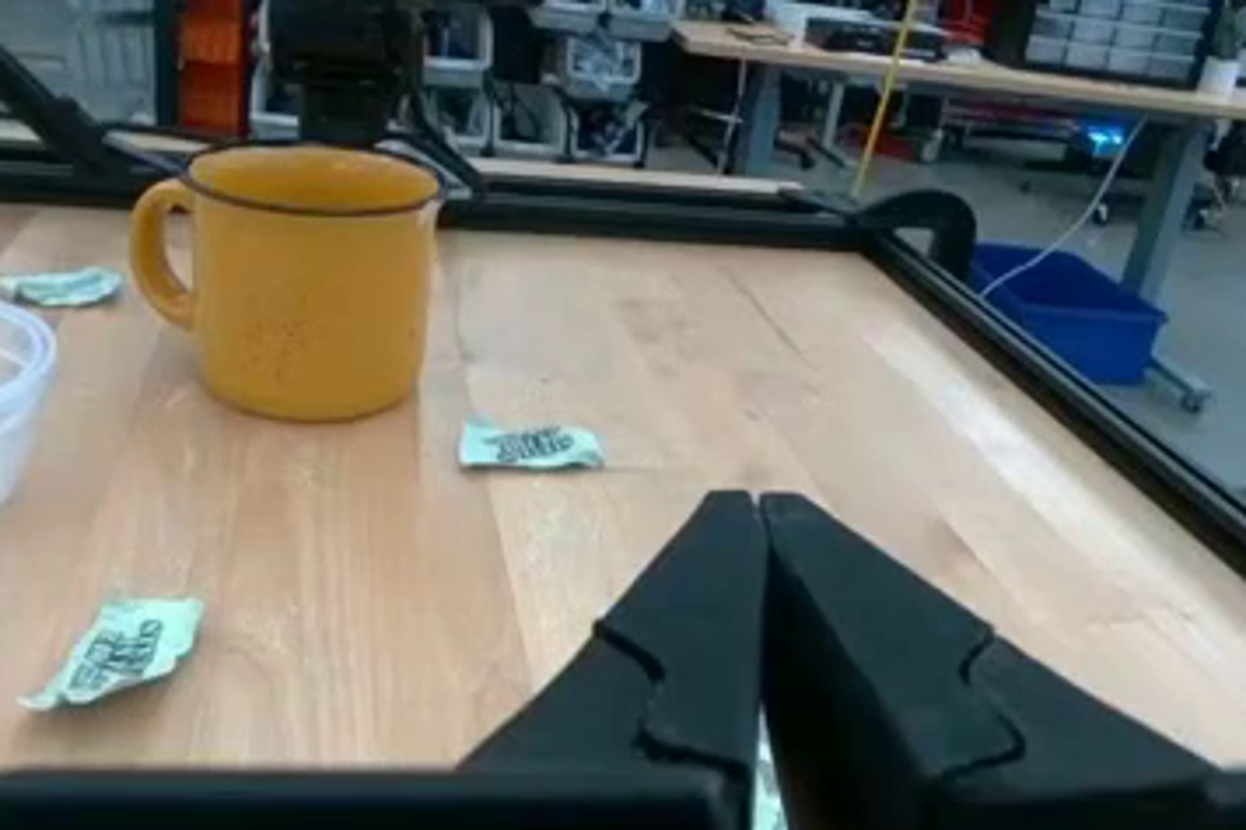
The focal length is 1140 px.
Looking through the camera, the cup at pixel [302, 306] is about 46.0 centimetres away.
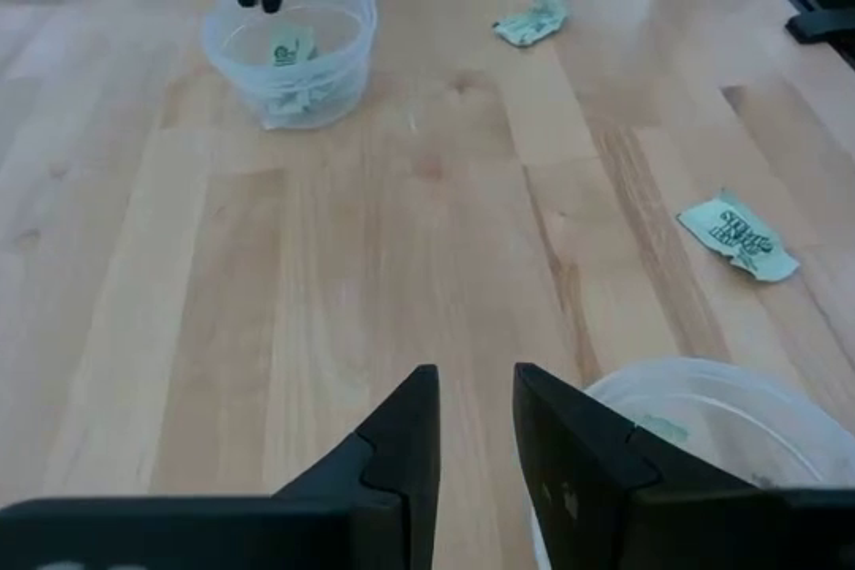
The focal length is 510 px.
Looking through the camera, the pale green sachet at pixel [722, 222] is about 26.4 centimetres away.
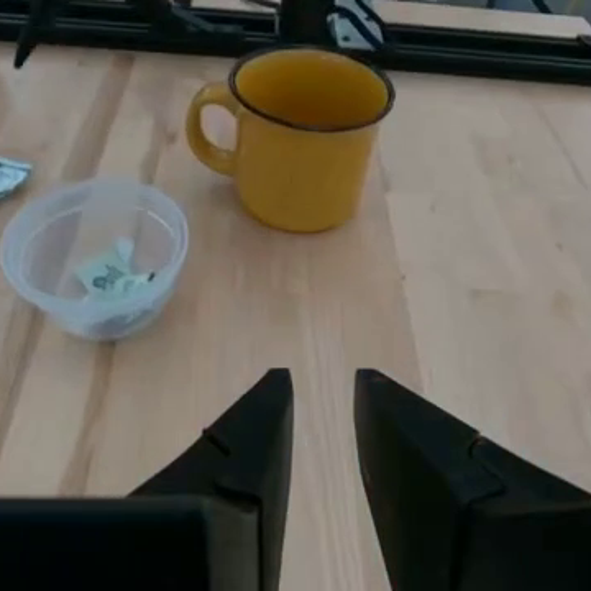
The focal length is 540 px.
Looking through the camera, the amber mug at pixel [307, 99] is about 40.1 centimetres away.
